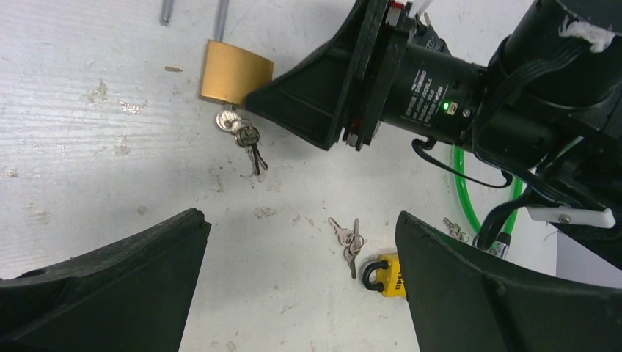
(1) From the spot where the gripper fingertips meet, where is the key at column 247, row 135? I want three numbers in mm, along the camera axes x right, y down, z forward.
Solution: (-49, -56, 127)
(2) Estimate the brass padlock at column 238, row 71's position minus the fingertip point, component-wise along the camera axes x right, y down, z forward, in mm.
Solution: (-52, -104, 105)
